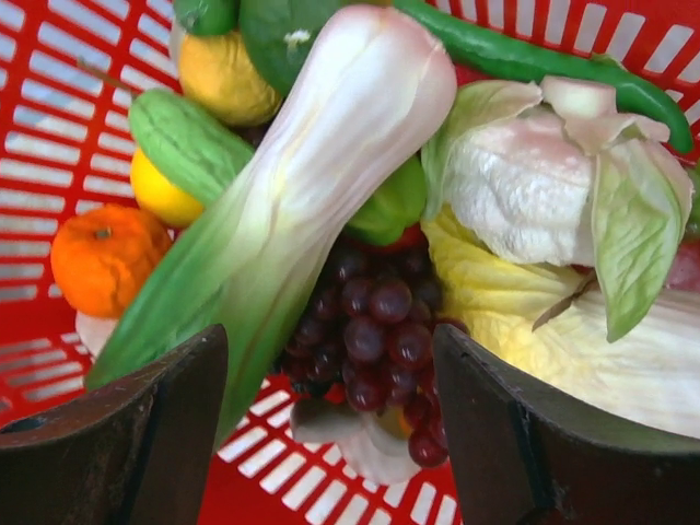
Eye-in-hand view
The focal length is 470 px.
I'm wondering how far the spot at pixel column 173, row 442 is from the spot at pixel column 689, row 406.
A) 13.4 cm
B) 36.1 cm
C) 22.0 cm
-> C) 22.0 cm
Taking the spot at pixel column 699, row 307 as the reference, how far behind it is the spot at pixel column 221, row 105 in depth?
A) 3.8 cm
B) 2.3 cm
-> A) 3.8 cm
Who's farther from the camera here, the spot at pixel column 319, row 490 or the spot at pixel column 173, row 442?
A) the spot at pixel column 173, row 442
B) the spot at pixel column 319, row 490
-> B) the spot at pixel column 319, row 490
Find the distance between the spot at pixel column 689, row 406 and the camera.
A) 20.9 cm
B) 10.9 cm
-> A) 20.9 cm
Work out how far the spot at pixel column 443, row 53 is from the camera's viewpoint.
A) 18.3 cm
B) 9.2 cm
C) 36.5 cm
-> A) 18.3 cm
